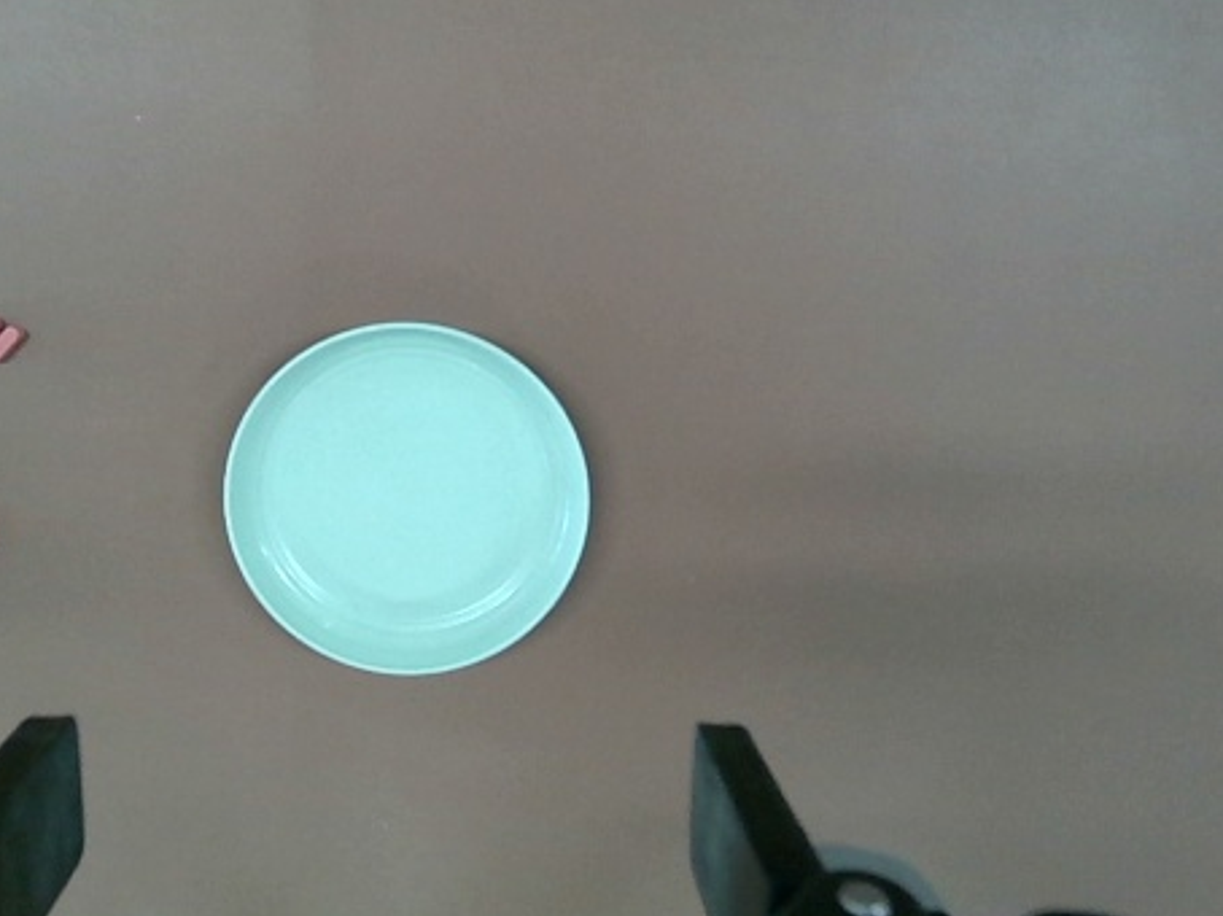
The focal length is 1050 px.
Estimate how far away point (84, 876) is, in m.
0.636
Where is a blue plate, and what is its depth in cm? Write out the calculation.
Location: (408, 478)
Endpoints: (224, 498), (588, 498)
Size in the image = 588 - 224 = 364 px
Actual size ≈ 19.8 cm
Distance = focal length × actual size / size in the image = 1050 × 19.8 / 364 = 57.1 cm
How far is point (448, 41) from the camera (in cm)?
54.9
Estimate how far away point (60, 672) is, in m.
0.615
